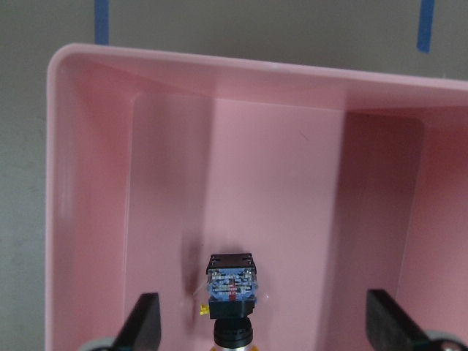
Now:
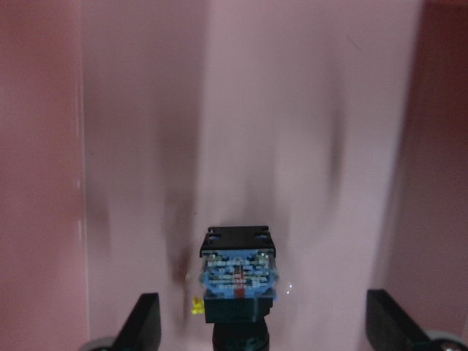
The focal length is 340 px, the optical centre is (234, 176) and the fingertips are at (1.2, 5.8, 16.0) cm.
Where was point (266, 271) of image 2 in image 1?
[250, 282]
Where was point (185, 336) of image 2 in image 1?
[193, 335]
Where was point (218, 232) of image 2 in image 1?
[218, 258]
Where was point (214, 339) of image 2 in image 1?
[215, 331]
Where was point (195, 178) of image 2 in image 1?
[203, 222]
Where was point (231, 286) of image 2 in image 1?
[227, 292]
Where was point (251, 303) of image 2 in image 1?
[240, 304]
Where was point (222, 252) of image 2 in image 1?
[221, 270]
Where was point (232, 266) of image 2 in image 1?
[228, 279]
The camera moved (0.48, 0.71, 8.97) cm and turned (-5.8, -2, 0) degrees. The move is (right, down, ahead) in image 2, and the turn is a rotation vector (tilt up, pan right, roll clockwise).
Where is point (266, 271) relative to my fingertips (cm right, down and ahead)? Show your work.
In image 1: (250, 282)
Lens distortion: small
Without the rotation = (250, 282) rotated by (5.8, 2, 0) degrees = (261, 245)
Shift in y = 245 - 271 = -26 px
Pixels from centre = 245 - 176 = 69 px
Depth = (focal length * move down - pixels from centre * move ahead) / shift = (340 * 0.71 - 69 * 8.97) / (-26) = (241.4 - 618.93) / (-26) = -377.53 / (-26) = 14.5 cm
Right of the camera = (x - centre x) * depth / focal length = (266 - 234) * 14.5 / 340 = 1.4 cm
Down from the camera = (y - centre y) * depth / focal length = (271 - 176) * 14.5 / 340 = 4.1 cm
From the fingertips = (right, down, depth) - fingertips = (1.4, 4.1, 14.5) - (1.2, 5.8, 16.0) = (0.2, -1.7, -1.5) cm
Between the fingers? no
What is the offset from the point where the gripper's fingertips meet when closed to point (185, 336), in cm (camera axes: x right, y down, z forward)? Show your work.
In image 1: (193, 335)
Lens distortion: small
Without the rotation = (193, 335) rotated by (5.8, 2, 0) degrees = (206, 294)
Shift in y = 294 - 336 = -42 px
Pixels from centre = 294 - 176 = 118 px
Depth = (focal length * move down - pixels from centre * move ahead) / shift = (340 * 0.71 - 118 * 8.97) / (-42) = (241.4 - 1058.46) / (-42) = -817.06 / (-42) = 19.5 cm
Right of the camera = (x - centre x) * depth / focal length = (185 - 234) * 19.5 / 340 = -2.8 cm
Down from the camera = (y - centre y) * depth / focal length = (336 - 176) * 19.5 / 340 = 9.2 cm
From the fingertips = (right, down, depth) - fingertips = (-2.8, 9.2, 19.5) - (1.2, 5.8, 16.0) = (-4.0, 3.4, 3.5) cm
Between the fingers? no
